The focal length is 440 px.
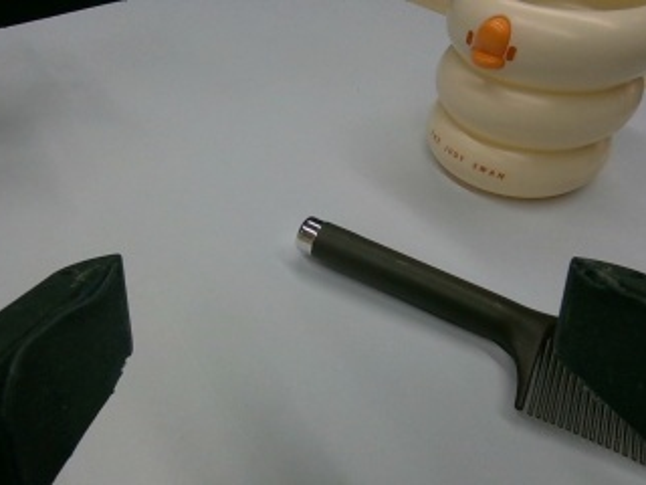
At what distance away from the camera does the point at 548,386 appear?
170 millimetres

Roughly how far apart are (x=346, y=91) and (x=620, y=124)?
18.7 centimetres

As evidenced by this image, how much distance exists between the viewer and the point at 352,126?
1.018 ft

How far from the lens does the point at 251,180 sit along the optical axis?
26.9cm

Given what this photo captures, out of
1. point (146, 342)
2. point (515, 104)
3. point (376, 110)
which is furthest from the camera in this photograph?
point (376, 110)

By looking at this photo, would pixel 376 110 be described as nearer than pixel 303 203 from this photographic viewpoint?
No

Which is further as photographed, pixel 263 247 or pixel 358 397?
pixel 263 247

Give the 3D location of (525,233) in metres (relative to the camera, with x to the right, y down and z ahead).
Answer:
(0.108, -0.005, 0.238)

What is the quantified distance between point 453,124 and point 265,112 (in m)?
0.141

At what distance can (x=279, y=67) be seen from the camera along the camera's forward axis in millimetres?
373

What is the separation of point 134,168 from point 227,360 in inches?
6.16

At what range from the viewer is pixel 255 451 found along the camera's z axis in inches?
6.33

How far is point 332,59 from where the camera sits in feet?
1.254

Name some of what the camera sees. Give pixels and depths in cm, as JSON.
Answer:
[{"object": "comb", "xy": [422, 289], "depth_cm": 19.3}]

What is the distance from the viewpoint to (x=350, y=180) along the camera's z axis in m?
0.268

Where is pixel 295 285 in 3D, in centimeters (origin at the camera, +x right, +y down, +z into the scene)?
(-1.3, 2.1, 21.4)

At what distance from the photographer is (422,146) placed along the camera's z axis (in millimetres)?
292

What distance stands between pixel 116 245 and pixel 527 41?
8.74 inches
